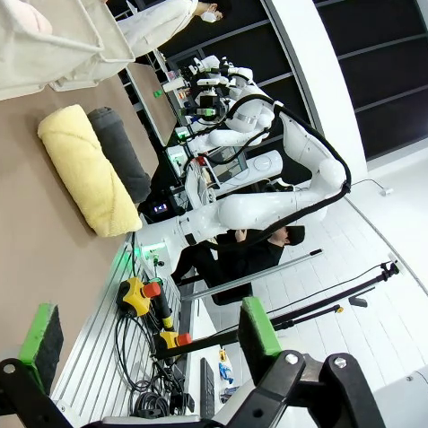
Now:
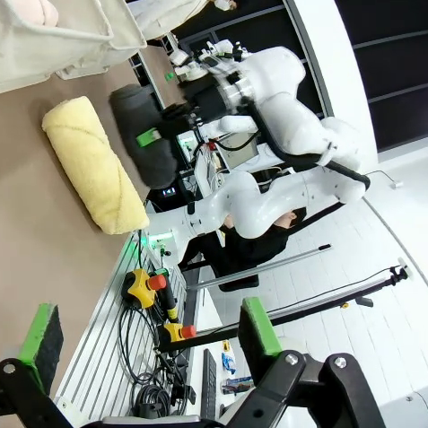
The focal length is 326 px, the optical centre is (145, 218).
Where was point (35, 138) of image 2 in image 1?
[31, 144]
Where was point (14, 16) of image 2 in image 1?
[16, 22]
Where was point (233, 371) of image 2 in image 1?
[231, 381]
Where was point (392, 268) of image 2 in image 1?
[383, 264]
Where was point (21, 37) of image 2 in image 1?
[21, 43]
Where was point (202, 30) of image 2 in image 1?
[189, 48]
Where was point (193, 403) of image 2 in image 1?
[192, 410]
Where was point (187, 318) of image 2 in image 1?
[182, 327]
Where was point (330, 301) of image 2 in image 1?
[322, 299]
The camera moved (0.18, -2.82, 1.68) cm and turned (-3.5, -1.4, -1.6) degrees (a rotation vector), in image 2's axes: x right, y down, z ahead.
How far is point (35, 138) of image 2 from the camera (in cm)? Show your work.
In image 1: (31, 144)
Lens distortion: too large to triangulate
Estimated depth ≈ 42.3 cm
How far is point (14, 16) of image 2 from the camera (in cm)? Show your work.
In image 1: (16, 22)
Lens distortion: too large to triangulate
Estimated depth ≈ 21.4 cm
